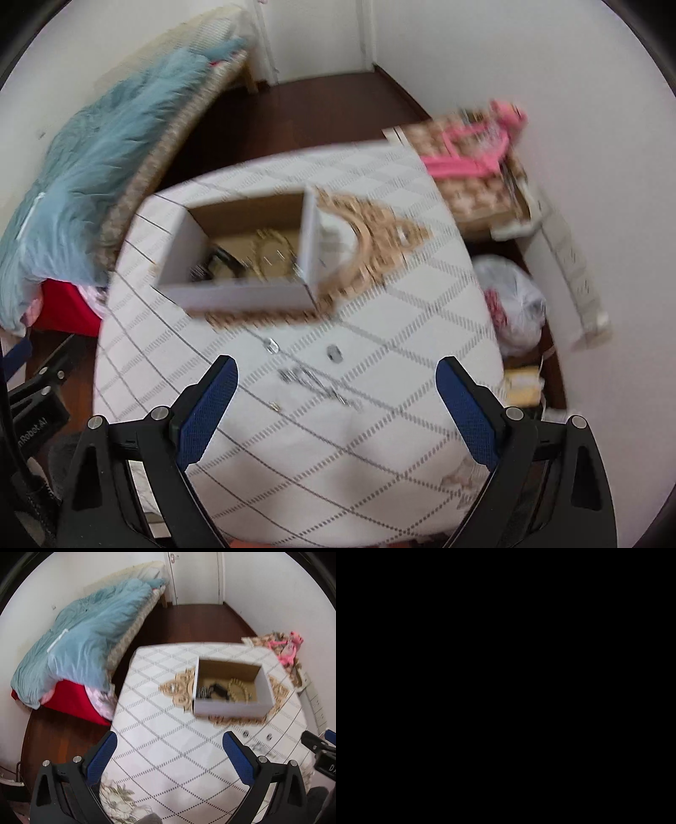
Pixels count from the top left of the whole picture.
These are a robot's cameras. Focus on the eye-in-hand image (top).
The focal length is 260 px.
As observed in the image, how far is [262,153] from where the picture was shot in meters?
1.189

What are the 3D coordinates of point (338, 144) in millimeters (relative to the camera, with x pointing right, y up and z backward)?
(10, 704, -1155)

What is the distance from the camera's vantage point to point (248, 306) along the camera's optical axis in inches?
10.82

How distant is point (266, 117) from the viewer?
1399mm

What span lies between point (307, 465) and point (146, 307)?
30.6 centimetres

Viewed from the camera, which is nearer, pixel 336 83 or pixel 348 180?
pixel 348 180

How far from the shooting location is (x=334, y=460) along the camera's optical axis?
210 millimetres

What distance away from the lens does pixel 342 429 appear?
0.224m

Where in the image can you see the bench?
[380, 336]

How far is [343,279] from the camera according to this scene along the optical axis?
0.298 metres

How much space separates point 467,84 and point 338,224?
90.9 centimetres

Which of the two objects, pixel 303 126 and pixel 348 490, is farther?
pixel 303 126

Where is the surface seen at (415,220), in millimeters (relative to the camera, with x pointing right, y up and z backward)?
(104, 87, -326)

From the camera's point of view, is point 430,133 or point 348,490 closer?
point 348,490

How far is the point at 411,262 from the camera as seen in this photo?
0.977 ft

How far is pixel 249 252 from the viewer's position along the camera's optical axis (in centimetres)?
32.7

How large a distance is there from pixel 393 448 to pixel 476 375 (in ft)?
0.365

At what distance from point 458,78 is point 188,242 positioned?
1.111 m
